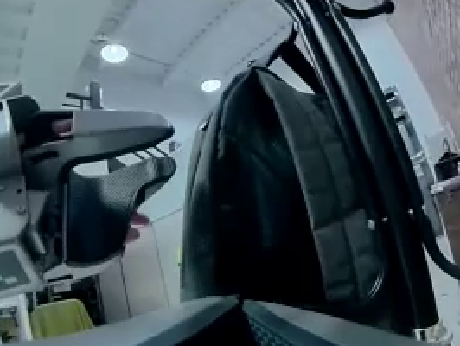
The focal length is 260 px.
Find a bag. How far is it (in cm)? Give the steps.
Location: (275, 225)
Edge pixels: (189, 177), (361, 202)
Span in the image = sqrt((361 - 189)^2 + (202 - 177)^2) = 174 px
Actual span: about 16.3 cm
Distance from the camera = focal length * actual span / span in the image = 260 * 16.3 / 174 = 24.4 cm
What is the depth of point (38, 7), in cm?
116.5
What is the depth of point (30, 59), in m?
1.472
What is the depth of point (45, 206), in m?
0.133
